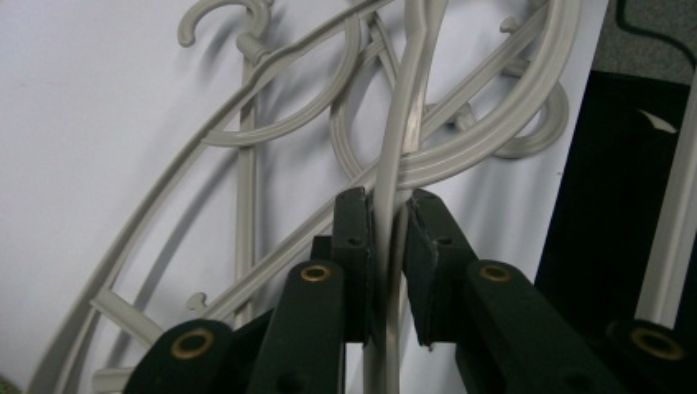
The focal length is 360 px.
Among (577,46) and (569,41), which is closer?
(569,41)

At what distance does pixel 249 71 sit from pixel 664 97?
400mm

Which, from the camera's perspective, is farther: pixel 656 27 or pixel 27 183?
pixel 656 27

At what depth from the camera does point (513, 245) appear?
0.18m

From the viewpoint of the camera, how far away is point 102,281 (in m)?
0.19

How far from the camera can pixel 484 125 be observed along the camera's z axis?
9.5cm

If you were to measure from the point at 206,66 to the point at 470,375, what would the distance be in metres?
0.27

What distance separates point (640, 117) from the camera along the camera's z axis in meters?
0.31

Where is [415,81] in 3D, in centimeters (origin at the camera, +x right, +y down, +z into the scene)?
(1.9, -3.4, 10.5)

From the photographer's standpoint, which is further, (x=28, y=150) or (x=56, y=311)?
(x=28, y=150)

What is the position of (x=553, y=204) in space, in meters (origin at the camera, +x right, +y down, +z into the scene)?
(0.106, 0.004, 0.185)

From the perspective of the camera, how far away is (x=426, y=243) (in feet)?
0.27

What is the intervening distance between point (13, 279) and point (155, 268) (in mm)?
101

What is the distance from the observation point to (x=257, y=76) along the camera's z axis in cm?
21.6

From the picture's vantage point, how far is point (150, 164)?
9.46 inches

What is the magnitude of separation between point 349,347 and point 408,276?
0.346 feet

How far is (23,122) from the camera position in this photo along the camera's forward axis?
0.28 m

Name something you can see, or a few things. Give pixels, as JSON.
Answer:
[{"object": "thin hanger bar", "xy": [395, 140]}]
